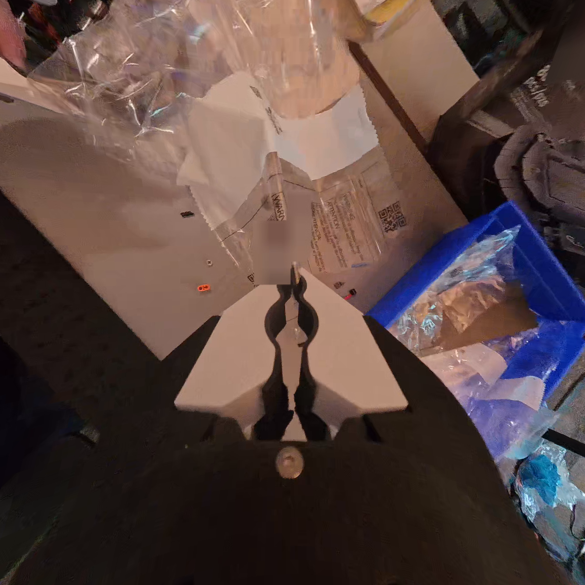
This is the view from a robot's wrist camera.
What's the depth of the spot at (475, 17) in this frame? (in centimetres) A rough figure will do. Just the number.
109
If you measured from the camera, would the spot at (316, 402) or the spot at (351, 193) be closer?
spot at (316, 402)
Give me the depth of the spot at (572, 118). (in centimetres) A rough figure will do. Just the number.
25
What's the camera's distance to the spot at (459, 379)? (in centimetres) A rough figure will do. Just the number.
34
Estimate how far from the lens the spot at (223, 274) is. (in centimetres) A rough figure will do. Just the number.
34
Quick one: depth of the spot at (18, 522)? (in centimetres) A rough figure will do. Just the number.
36
